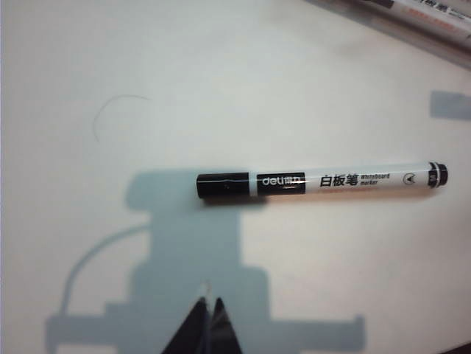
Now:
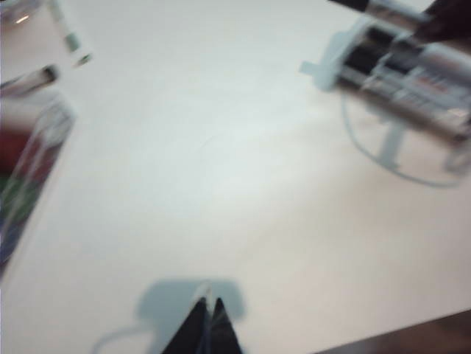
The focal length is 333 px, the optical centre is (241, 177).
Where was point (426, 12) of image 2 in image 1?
out of view
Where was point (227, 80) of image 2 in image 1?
out of view
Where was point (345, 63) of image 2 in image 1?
out of view
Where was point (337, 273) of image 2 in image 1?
[320, 292]
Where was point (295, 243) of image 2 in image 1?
[256, 253]
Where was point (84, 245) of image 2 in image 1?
out of view
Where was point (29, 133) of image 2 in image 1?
out of view
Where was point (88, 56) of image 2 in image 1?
out of view
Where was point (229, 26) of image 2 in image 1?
out of view
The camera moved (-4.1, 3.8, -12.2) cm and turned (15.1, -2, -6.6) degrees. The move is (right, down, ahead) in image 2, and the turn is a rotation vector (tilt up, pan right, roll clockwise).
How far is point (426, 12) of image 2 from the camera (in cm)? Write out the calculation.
In image 1: out of view, so can't triangulate
Depth ≈ 25.4 cm
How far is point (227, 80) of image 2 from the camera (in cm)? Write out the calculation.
In image 1: out of view, so can't triangulate
Depth ≈ 37.8 cm
